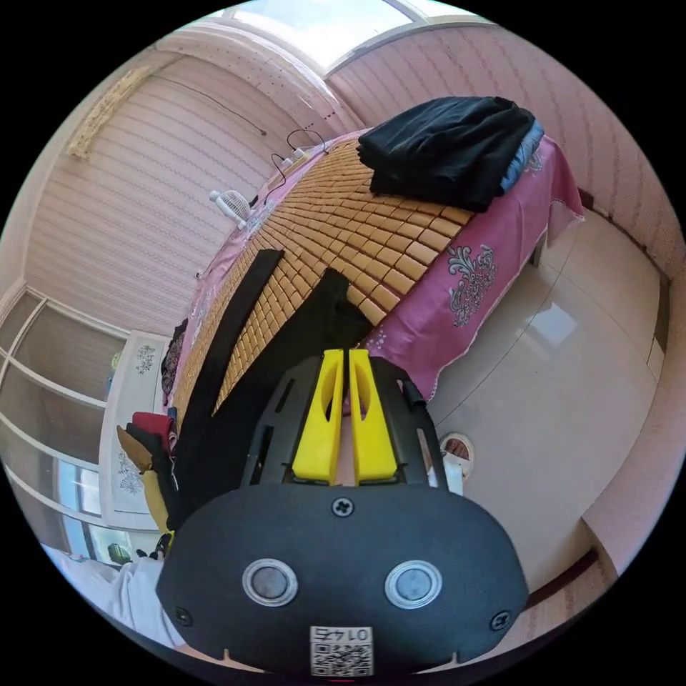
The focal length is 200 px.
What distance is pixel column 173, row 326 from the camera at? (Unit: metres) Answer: 1.710
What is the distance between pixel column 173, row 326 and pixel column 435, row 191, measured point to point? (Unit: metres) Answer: 2.489
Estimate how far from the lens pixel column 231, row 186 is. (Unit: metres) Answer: 1.245
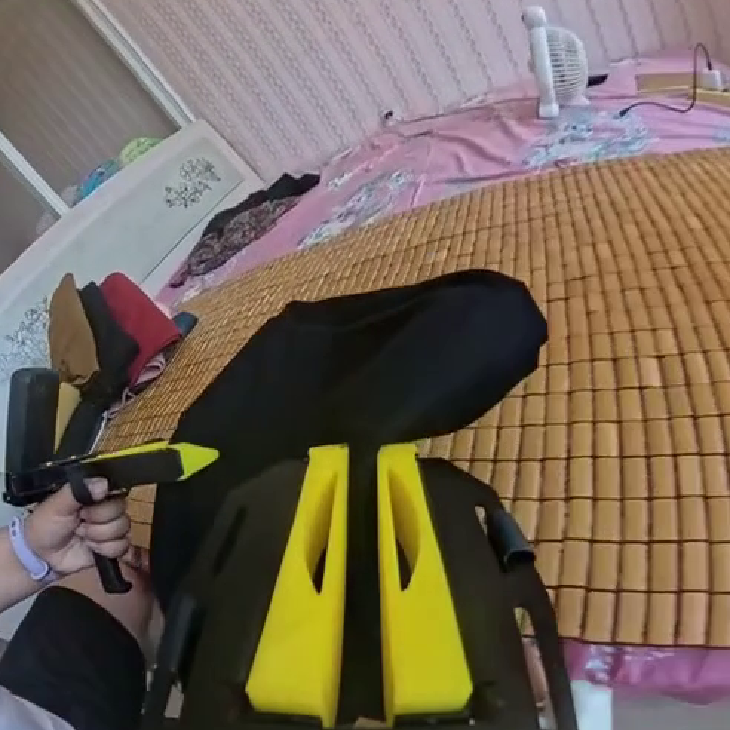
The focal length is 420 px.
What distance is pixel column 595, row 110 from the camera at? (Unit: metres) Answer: 0.937
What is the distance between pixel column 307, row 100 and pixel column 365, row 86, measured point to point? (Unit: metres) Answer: 0.295
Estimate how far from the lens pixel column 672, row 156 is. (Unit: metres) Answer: 0.629
